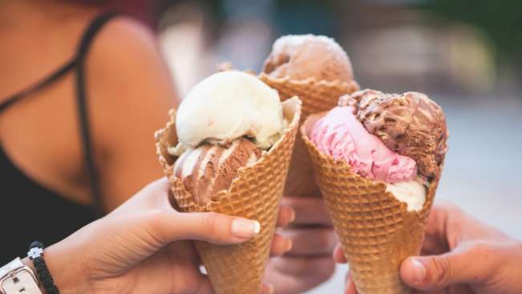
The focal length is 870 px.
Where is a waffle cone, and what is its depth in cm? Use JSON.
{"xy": [241, 203], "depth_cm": 49.9}
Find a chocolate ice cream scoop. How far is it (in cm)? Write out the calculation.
Pixel: (404, 124)
Edge pixels: (354, 92), (445, 152)
Size in pixels = √((445 - 354)² + (152 - 92)²) = 109 px
Actual size ≈ 6.4 cm
Depth = focal length · actual size / size in pixels = 870 · 6.4 / 109 = 51.1 cm
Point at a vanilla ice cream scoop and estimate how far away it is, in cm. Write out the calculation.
Pixel: (228, 112)
Edge pixels: (176, 120), (281, 104)
Size in pixels = √((281 - 176)² + (120 - 104)²) = 106 px
Actual size ≈ 6.2 cm
Depth = focal length · actual size / size in pixels = 870 · 6.2 / 106 = 50.9 cm
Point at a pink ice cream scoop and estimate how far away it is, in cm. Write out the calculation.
Pixel: (360, 147)
Edge pixels: (317, 121), (411, 179)
Size in pixels = √((411 - 317)² + (179 - 121)²) = 110 px
Actual size ≈ 6.5 cm
Depth = focal length · actual size / size in pixels = 870 · 6.5 / 110 = 51.4 cm
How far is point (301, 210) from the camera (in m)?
0.619
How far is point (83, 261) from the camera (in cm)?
48.6
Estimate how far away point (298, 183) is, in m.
0.618
